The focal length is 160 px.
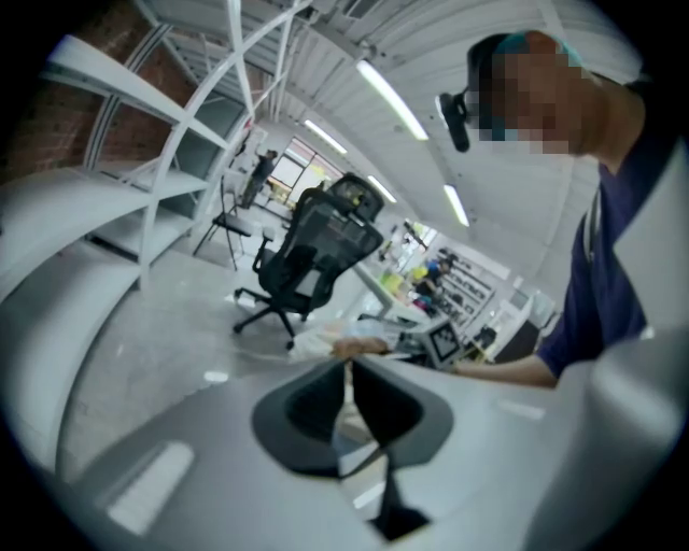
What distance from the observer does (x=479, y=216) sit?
106.30 inches

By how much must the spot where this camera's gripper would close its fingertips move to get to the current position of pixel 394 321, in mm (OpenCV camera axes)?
(269, 200, 761)

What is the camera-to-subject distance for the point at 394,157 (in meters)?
2.906

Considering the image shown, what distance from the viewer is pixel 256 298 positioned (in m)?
1.142

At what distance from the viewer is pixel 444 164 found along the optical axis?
210.2 centimetres

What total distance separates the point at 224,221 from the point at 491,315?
472.6 cm

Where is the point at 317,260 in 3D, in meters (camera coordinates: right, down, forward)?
(-0.160, -0.087, 0.912)

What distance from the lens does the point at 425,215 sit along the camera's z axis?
449.5cm

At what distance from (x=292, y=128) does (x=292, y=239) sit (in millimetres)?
4819

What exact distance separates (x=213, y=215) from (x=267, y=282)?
7.360 ft

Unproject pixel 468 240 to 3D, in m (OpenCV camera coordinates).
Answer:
(3.154, -0.913, 3.509)

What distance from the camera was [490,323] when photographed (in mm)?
2747

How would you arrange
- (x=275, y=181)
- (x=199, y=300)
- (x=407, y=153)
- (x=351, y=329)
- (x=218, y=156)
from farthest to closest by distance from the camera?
(x=275, y=181), (x=407, y=153), (x=218, y=156), (x=199, y=300), (x=351, y=329)

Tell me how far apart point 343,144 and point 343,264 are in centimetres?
374.9

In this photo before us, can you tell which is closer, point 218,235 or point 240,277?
point 240,277

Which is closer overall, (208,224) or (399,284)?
(399,284)

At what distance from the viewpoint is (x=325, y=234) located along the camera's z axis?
787 mm

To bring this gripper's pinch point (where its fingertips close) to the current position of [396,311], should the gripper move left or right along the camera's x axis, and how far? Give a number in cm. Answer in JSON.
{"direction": "right", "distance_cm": 26.9}

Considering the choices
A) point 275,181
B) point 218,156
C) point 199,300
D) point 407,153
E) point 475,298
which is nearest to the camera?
point 199,300

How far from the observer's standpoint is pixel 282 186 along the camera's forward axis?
4.028 metres

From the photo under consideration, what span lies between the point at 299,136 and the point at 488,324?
654.3 cm

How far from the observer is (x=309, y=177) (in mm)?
3925

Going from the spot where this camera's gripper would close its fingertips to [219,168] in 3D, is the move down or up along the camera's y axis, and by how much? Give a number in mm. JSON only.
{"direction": "up", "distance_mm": 1123}

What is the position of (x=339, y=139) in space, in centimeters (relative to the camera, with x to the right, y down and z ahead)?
(-12.7, -312.0, 304.4)

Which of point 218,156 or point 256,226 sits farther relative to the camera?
point 256,226

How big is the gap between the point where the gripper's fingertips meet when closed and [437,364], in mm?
173

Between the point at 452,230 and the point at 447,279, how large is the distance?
1.276 m
